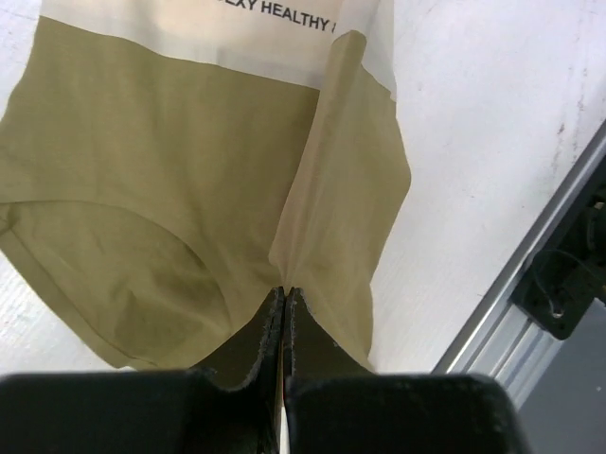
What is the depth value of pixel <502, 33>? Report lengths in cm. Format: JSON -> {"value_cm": 25.9}
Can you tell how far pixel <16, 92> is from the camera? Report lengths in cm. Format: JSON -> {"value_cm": 17.3}
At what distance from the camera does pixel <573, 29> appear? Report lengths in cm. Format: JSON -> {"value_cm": 27.7}
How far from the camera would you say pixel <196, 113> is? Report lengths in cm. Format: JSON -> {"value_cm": 20.1}
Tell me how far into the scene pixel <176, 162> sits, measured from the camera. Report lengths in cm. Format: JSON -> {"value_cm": 20.0}
